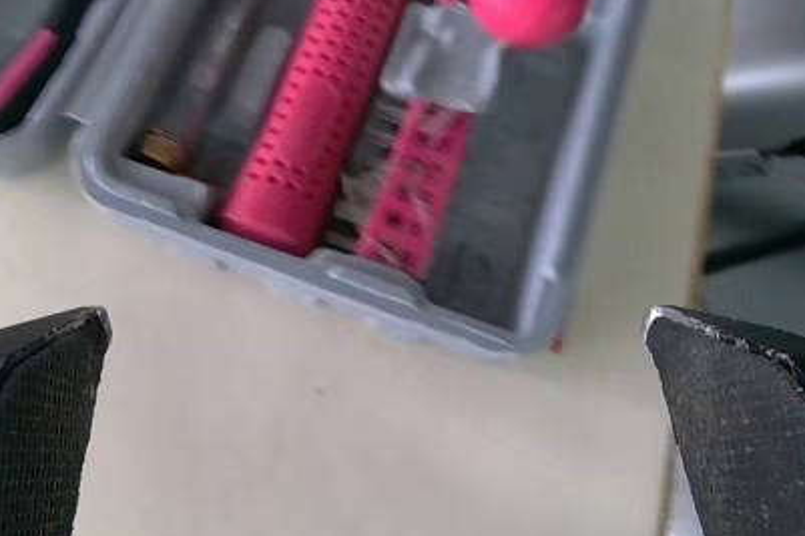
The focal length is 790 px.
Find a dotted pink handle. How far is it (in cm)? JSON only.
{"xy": [280, 197], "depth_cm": 18.6}
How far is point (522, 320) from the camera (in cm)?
18.2
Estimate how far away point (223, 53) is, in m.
0.20
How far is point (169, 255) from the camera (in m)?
0.20
